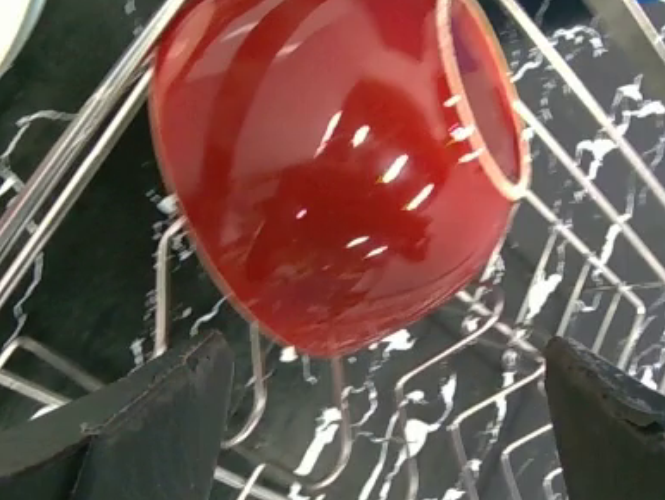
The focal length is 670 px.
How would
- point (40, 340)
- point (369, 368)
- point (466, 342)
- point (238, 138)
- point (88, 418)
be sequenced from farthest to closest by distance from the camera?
1. point (466, 342)
2. point (369, 368)
3. point (40, 340)
4. point (238, 138)
5. point (88, 418)

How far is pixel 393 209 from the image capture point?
0.500ft

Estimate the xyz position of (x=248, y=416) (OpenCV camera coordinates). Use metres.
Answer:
(-0.032, 0.065, 0.266)

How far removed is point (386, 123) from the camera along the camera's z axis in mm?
147

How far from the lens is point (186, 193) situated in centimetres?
15.3

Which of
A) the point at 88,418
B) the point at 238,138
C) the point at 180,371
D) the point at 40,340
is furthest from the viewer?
the point at 40,340

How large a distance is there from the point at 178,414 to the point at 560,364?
0.251 ft

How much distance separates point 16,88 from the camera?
222 mm

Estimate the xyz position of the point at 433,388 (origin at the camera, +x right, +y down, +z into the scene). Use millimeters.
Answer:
(48, 66, 316)

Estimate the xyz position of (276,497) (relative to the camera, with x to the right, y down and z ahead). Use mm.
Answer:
(-23, 101, 273)

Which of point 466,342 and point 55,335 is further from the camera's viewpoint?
point 466,342

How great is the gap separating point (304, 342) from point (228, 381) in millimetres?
29

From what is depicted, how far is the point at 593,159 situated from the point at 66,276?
0.28m

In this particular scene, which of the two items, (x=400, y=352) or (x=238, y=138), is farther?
(x=400, y=352)

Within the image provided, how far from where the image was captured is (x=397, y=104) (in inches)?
5.82

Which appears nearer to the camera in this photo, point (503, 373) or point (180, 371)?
point (180, 371)

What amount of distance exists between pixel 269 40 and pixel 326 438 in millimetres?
187

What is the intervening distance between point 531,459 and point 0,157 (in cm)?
28.8

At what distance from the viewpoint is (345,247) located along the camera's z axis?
0.15 m

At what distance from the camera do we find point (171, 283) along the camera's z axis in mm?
249

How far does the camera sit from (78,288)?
23.3 centimetres

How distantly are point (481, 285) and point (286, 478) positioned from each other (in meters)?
0.13

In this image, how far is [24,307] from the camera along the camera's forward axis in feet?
0.74
